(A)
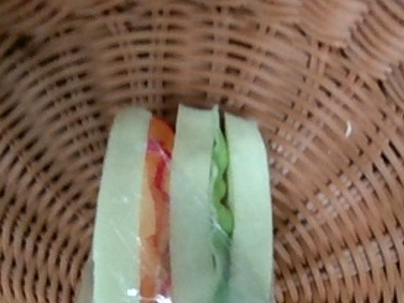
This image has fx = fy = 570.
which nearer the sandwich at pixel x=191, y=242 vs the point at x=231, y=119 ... sandwich at pixel x=191, y=242
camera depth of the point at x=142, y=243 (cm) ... 15.6
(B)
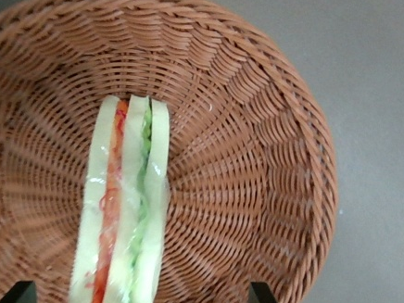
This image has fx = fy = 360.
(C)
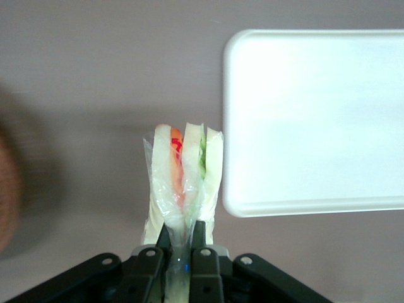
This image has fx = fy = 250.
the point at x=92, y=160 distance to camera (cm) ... 35.4
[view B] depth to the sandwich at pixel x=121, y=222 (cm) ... 23.4
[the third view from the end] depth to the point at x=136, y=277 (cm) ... 15.2
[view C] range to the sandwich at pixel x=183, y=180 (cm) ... 14.8
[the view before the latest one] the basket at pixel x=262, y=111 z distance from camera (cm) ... 26.0
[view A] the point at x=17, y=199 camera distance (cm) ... 21.6
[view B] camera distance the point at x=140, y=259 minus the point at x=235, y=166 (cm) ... -4.9
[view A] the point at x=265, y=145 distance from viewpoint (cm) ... 19.6
